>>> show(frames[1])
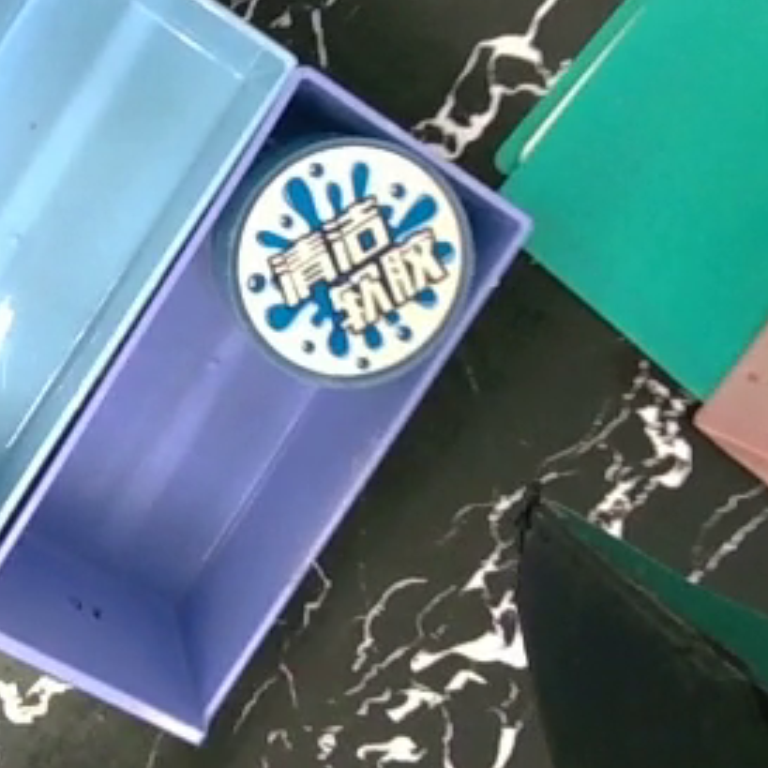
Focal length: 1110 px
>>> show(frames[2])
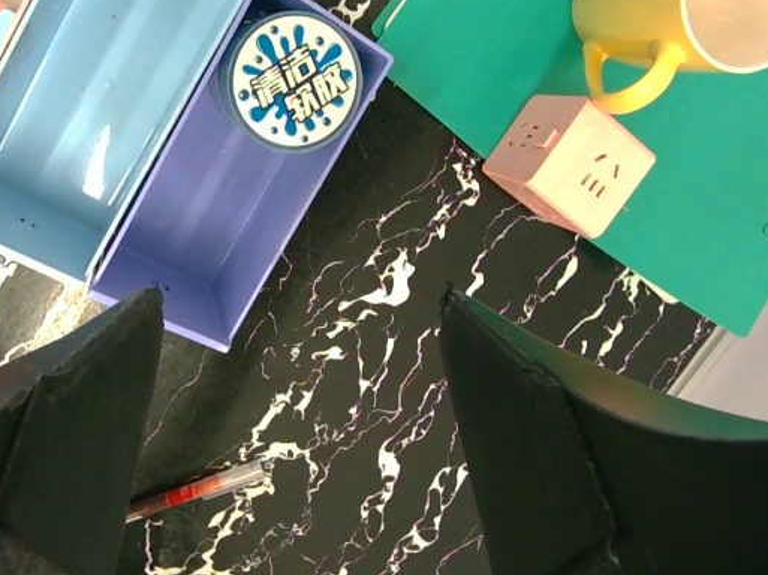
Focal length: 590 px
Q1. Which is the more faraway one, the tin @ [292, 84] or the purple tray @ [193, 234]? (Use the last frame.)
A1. The purple tray.

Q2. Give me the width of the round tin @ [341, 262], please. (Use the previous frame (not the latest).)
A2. 2.4 inches, roughly.

